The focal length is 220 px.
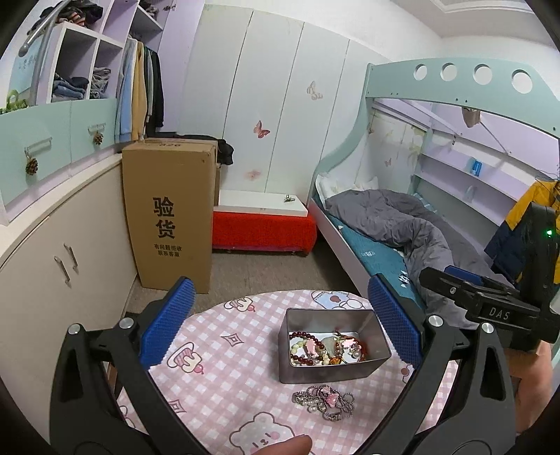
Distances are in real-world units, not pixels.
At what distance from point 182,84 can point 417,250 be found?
180.8 centimetres

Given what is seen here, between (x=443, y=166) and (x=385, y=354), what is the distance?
6.835 ft

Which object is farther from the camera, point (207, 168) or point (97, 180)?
point (207, 168)

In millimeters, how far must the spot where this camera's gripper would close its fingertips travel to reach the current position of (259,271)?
1406

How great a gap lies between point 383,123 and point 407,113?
30.4 centimetres

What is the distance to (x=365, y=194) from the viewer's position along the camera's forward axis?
1614 millimetres

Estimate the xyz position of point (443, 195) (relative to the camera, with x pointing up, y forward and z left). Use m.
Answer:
(0.200, 1.648, -1.557)

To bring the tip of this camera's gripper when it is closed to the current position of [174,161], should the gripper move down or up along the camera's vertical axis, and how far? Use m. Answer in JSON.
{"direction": "up", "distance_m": 0.268}

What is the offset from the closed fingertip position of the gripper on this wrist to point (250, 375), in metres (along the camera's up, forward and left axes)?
(-0.184, 0.107, 0.043)

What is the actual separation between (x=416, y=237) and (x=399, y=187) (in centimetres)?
114.6

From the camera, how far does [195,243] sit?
104.3 centimetres

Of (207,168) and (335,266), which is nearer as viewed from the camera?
(207,168)

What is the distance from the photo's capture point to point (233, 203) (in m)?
1.466

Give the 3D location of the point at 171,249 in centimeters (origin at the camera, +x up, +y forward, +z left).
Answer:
(-17.2, 101.4, 57.6)

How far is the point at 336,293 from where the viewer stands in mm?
412

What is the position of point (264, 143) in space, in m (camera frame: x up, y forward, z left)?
(0.552, 1.581, 0.136)

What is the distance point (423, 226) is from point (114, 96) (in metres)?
1.765

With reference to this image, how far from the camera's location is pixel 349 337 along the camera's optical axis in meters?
0.311

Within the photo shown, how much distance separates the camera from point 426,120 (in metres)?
1.686

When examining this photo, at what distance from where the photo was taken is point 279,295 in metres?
0.389

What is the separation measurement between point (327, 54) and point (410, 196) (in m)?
1.378

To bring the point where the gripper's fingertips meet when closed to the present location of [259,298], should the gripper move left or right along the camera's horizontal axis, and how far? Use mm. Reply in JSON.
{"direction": "left", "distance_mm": 40}

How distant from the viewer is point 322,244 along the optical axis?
6.180 ft

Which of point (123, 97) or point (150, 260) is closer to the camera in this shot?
point (123, 97)

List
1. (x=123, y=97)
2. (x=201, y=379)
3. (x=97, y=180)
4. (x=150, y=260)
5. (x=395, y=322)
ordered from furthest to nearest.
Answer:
(x=150, y=260), (x=123, y=97), (x=97, y=180), (x=201, y=379), (x=395, y=322)

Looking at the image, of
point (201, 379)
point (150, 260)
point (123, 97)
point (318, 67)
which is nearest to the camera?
point (201, 379)

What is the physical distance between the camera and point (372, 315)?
11.75 inches
